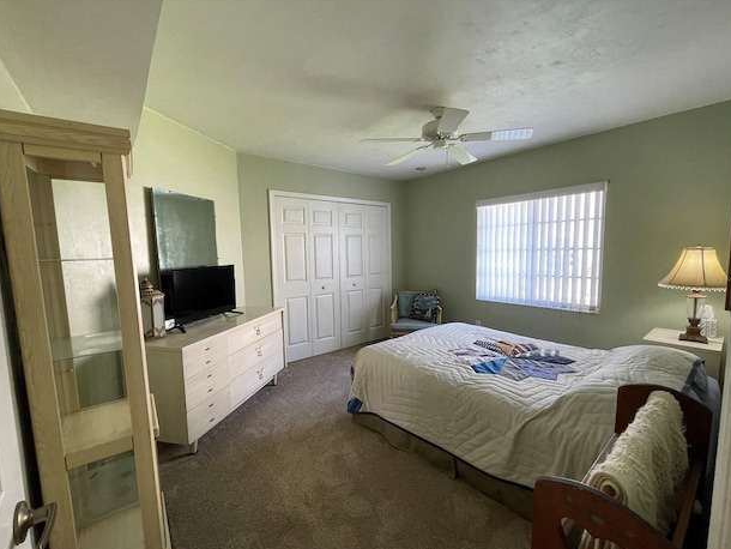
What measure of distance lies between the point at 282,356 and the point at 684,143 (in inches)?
164

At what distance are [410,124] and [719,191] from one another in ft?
8.24

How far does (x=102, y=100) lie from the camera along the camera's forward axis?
1.54 m

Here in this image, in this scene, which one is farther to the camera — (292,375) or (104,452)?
(292,375)

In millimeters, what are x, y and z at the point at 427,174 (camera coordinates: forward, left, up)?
(4628, -927, 1501)

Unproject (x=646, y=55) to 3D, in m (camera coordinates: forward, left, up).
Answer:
(1.83, -1.65, 1.28)

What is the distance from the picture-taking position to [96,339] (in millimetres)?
1303

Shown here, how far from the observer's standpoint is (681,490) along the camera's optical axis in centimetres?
105

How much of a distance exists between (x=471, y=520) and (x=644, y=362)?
1.28 meters

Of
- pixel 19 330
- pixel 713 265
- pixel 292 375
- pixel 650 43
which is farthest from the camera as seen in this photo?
pixel 292 375

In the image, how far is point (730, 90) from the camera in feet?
7.42

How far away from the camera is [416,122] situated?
8.95 ft

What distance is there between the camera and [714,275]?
222cm

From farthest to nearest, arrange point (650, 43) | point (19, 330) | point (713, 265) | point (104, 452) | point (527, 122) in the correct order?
point (527, 122) > point (713, 265) > point (650, 43) > point (104, 452) > point (19, 330)

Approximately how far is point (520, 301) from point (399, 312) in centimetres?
163

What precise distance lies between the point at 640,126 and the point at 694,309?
166cm

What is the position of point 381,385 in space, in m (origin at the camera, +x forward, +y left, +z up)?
(2.32, -0.12, -0.85)

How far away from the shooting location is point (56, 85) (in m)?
1.35

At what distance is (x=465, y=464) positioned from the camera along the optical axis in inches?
73.4

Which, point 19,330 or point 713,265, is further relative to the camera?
point 713,265

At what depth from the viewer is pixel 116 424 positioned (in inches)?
47.0

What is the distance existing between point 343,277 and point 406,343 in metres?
2.03

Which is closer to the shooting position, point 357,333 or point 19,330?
point 19,330
